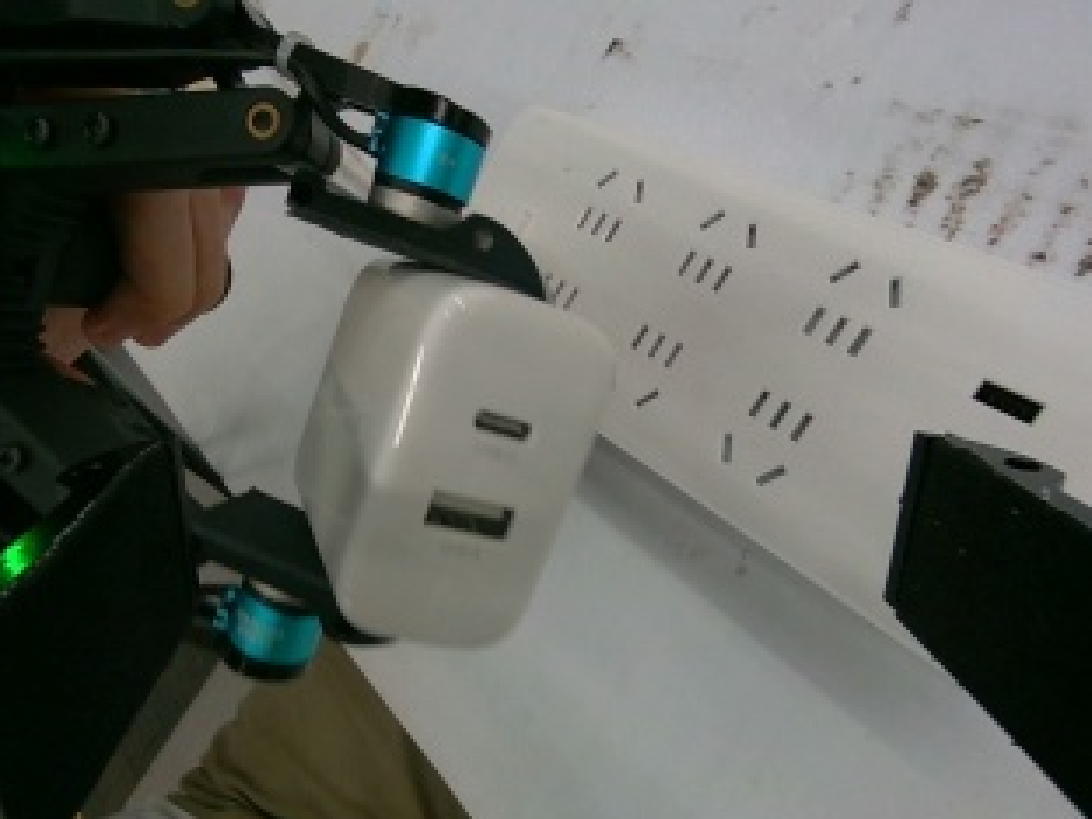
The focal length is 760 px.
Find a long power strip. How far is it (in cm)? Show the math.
Location: (820, 334)
Edges: (761, 542), (870, 217)
Size in pixels = sqrt((870 - 761)^2 + (542 - 217)^2) = 343 px
Physical size: about 8.7 cm
Distance = focal length * physical size / size in pixels = 760 * 8.7 / 343 = 19.3 cm
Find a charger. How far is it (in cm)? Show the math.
Location: (467, 383)
Edges: (382, 636), (498, 287)
Size in pixels = sqrt((498 - 382)^2 + (636 - 287)^2) = 368 px
Physical size: about 3.8 cm
Distance = focal length * physical size / size in pixels = 760 * 3.8 / 368 = 7.8 cm
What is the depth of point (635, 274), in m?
0.231
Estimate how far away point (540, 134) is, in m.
0.269
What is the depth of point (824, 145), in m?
0.234
